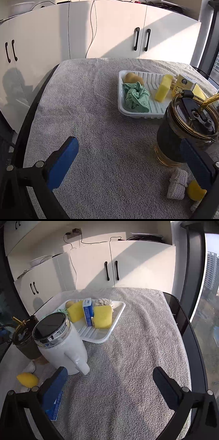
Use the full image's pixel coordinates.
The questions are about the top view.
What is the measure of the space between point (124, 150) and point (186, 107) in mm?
130

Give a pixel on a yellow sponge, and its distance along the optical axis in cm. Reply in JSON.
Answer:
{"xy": [162, 90], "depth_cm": 29.1}

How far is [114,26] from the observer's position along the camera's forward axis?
1.675 feet

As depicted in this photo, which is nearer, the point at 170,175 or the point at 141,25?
the point at 170,175

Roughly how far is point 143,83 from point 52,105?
0.855 feet

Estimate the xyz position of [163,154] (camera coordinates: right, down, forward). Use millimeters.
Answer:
(81, 72, 169)

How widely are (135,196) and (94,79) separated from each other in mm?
341

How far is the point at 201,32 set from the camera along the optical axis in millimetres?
509

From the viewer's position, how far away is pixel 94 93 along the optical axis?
1.112 ft

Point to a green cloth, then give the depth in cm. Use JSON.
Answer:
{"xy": [136, 98], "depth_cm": 27.4}

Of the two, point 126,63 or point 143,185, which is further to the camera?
point 126,63

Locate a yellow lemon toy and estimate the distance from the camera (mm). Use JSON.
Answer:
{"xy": [196, 192], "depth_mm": 119}

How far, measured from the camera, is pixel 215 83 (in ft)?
1.463

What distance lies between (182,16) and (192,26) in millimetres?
97

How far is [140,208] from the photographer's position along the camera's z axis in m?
0.139

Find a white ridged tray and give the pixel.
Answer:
(140, 112)

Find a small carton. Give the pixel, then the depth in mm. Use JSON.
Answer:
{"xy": [183, 83], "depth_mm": 282}

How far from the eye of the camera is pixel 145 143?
0.227 metres

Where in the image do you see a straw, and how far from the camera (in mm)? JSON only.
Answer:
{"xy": [214, 99], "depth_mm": 111}

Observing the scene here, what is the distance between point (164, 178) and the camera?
172 mm

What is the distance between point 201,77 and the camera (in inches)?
18.04

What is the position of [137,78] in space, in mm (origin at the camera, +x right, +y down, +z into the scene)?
(79, -91, 343)

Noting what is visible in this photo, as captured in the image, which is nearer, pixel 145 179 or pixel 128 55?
pixel 145 179
